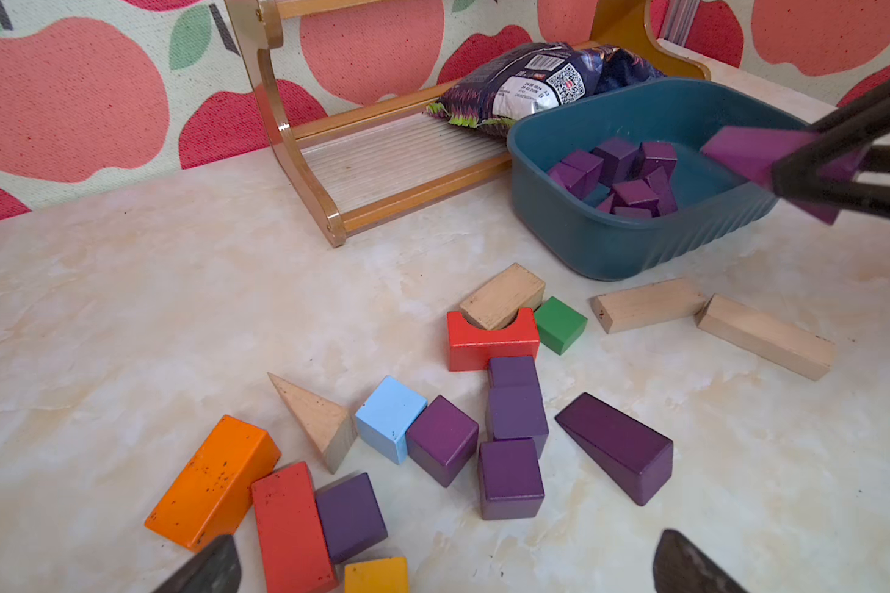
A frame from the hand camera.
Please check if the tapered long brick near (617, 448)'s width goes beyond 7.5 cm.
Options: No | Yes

No

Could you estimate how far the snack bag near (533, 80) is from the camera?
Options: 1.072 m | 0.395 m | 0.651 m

0.395 m

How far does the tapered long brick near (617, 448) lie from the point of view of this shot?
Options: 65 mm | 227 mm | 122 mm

227 mm

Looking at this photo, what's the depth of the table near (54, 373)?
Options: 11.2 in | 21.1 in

11.2 in

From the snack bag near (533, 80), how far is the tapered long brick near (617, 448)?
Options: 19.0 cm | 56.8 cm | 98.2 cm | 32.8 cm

32.8 cm

